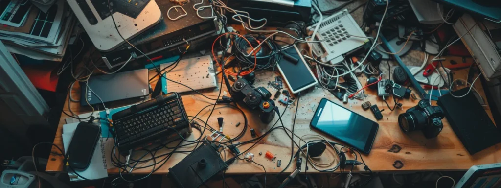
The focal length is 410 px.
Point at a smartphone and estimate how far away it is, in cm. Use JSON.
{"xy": [345, 125], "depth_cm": 107.8}
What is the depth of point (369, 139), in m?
1.059
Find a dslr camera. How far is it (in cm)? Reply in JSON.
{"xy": [422, 119], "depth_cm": 102.8}
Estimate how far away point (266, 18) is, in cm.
117.6
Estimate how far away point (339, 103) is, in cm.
111.4
